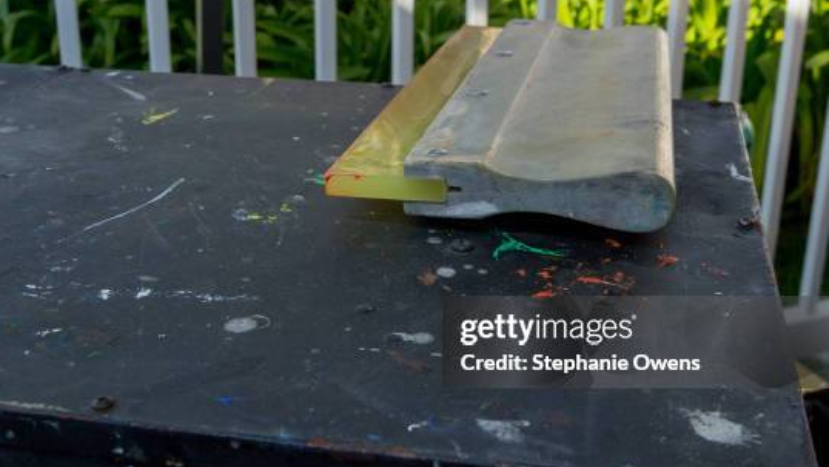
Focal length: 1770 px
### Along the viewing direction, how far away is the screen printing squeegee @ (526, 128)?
73 cm.

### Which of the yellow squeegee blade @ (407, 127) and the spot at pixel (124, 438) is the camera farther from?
The yellow squeegee blade @ (407, 127).

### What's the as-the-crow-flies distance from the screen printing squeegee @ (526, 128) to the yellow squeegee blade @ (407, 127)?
6 cm.

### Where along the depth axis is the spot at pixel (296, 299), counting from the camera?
65 cm.

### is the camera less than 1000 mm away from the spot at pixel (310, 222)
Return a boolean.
True

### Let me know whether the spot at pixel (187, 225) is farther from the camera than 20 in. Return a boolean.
True

